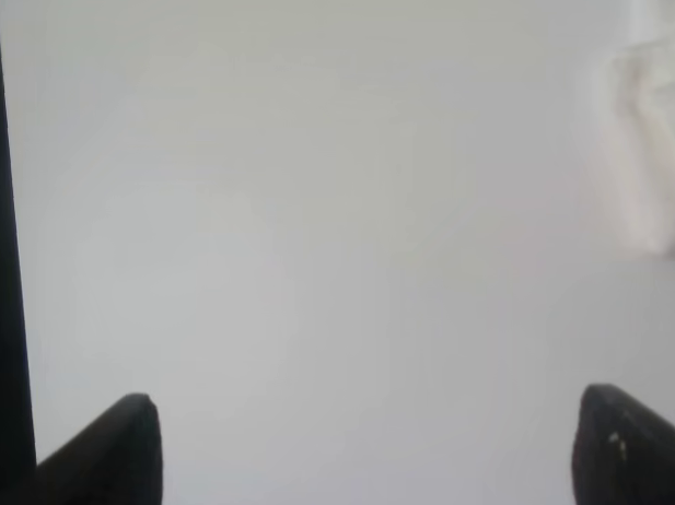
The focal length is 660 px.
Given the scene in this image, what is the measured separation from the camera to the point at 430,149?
1.396 feet

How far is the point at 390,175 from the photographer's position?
0.429 metres

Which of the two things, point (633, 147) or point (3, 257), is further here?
point (3, 257)

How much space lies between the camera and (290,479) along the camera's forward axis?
1.390ft

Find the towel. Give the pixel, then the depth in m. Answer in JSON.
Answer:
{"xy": [648, 141], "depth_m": 0.394}

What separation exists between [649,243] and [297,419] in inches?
9.41

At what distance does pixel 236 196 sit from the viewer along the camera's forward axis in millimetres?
446

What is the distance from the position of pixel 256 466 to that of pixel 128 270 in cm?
15.6

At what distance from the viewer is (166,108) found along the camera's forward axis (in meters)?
0.460

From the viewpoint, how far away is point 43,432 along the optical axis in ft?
1.496

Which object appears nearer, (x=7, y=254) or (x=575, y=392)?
(x=575, y=392)

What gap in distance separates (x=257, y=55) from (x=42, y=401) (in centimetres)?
27.8

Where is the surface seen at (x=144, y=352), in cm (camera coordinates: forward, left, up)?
(44.8, 12.9, -6.7)

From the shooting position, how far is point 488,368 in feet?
1.338

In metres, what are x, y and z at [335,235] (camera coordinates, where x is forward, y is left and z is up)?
(0.432, 0.001, 0.011)

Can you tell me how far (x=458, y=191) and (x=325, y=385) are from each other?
0.149m

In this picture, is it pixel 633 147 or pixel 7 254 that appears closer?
pixel 633 147

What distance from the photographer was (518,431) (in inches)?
15.82
